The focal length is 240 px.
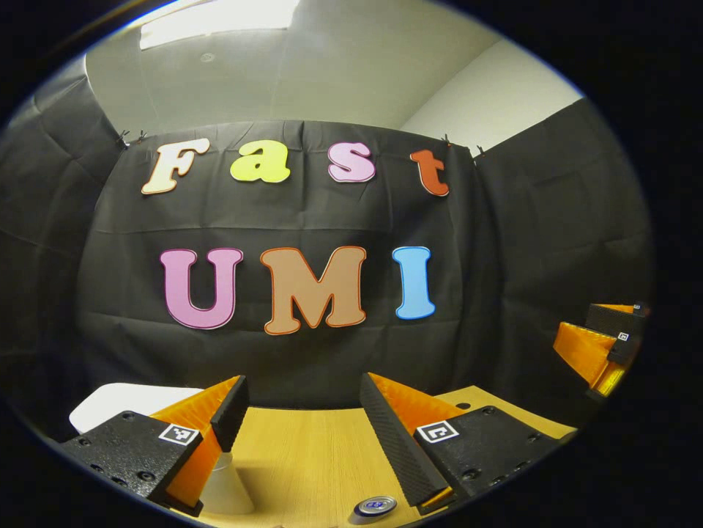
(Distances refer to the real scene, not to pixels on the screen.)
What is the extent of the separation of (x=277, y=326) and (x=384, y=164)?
2.524ft

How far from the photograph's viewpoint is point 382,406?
99mm

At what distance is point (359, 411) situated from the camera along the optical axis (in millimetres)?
588

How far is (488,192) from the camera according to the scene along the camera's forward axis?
0.830m

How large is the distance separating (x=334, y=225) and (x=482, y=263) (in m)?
0.592

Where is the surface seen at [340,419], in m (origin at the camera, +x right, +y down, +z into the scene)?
(-0.003, 0.517, 0.543)

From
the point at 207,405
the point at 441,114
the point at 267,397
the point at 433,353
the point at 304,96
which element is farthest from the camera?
the point at 304,96

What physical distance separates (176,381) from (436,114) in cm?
236.4

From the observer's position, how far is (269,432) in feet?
1.434

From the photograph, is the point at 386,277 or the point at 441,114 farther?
the point at 441,114

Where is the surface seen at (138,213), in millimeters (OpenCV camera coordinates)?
(-767, -224, 561)

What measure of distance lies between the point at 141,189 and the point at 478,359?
5.043ft

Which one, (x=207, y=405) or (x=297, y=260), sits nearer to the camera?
(x=207, y=405)

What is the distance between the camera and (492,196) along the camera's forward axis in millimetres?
813

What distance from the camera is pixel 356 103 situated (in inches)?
65.30

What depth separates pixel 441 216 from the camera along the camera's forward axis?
820 mm

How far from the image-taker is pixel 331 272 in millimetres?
718
